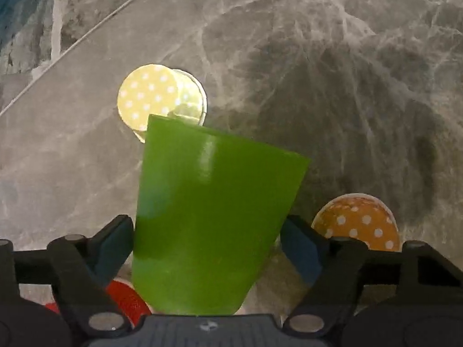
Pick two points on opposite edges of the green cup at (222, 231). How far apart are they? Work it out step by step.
Actual span ≈ 5.7 cm
Opposite edges: (137, 204), (273, 247)
Apparent span = sqrt((273 - 137)^2 + (247 - 204)^2) = 143 px
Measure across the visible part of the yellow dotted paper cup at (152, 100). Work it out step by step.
Actual span ≈ 5.1 cm
Opposite edges: (118, 111), (202, 86)
Apparent span = sqrt((202 - 118)^2 + (111 - 86)^2) = 88 px
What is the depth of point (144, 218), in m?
0.13
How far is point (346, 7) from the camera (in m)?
0.18
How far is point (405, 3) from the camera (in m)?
0.17
